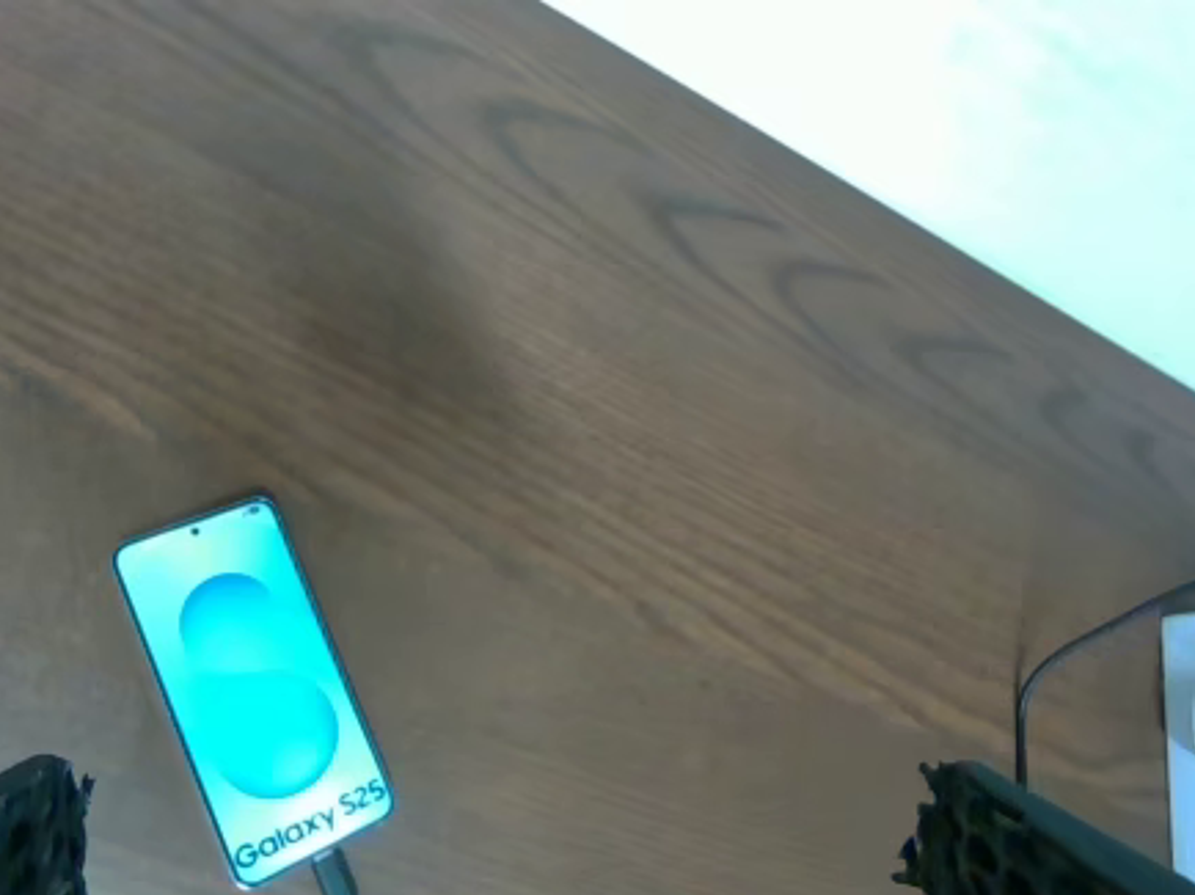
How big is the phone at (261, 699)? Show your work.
True size ~ 14.4 cm
Opposite edges: (193, 522), (321, 853)
Size in the image = sqrt((321 - 193)**2 + (853 - 522)**2) = 355 px
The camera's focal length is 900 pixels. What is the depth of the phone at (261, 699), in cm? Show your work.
Distance = focal length * true size / size in the image = 900 * 14.4 / 355 = 36.5 cm
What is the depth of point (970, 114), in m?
0.541
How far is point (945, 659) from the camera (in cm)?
53.2
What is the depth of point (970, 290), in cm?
63.7
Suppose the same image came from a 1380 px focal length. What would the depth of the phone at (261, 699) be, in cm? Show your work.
Distance = focal length * true size / size in the image = 1380 * 14.4 / 355 = 56.0 cm
